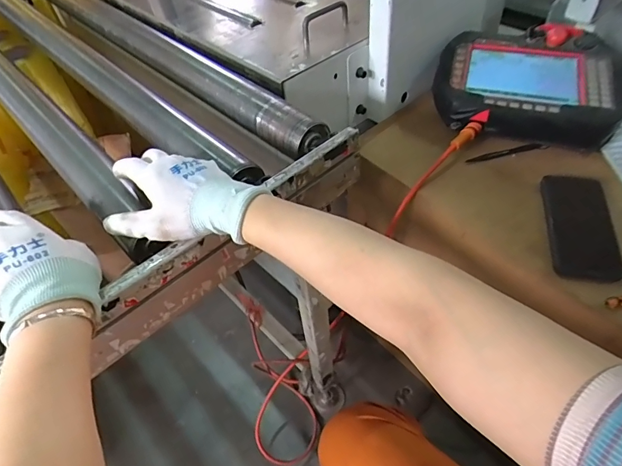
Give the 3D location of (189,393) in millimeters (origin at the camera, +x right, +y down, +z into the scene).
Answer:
(-303, 401, 1014)

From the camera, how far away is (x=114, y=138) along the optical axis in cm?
110.9

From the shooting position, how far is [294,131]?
49.4 centimetres

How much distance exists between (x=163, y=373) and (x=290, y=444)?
379 mm

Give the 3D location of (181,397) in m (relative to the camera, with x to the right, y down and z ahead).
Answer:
(-0.320, 0.410, 1.011)

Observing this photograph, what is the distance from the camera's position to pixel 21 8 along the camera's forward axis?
90.0 centimetres

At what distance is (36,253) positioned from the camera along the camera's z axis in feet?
1.11

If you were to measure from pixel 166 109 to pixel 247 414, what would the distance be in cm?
74.6

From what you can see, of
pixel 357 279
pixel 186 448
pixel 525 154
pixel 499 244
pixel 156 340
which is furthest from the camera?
pixel 156 340

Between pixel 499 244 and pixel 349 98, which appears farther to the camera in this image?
pixel 349 98

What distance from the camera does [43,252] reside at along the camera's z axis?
13.39 inches

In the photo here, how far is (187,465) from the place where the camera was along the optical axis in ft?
3.02

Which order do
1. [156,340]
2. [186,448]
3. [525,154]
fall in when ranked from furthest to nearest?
[156,340] > [186,448] > [525,154]

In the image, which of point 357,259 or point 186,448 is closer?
point 357,259

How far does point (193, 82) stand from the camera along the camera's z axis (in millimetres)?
605

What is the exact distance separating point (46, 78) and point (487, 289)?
114.8 centimetres

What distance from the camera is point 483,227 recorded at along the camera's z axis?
0.54 meters

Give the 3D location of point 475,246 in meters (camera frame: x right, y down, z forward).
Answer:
(0.227, 0.019, 0.554)

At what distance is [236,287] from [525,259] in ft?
2.35

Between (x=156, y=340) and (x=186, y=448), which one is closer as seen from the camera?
(x=186, y=448)

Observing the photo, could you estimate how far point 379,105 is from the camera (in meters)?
0.69

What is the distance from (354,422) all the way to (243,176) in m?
0.40

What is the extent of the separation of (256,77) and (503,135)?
39.1cm
